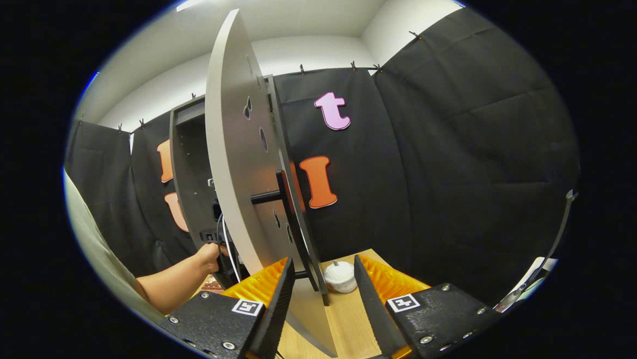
The surface at (330, 217) is at a depth of 0.936 metres.
The surface at (366, 56) is at a depth of 1.102 metres.
The surface at (353, 184) is at a depth of 0.948 metres.
The surface at (213, 112) is at a depth of 0.107 metres.
The surface at (331, 163) is at a depth of 0.938 metres.
The surface at (411, 136) is at a depth of 0.880 metres.
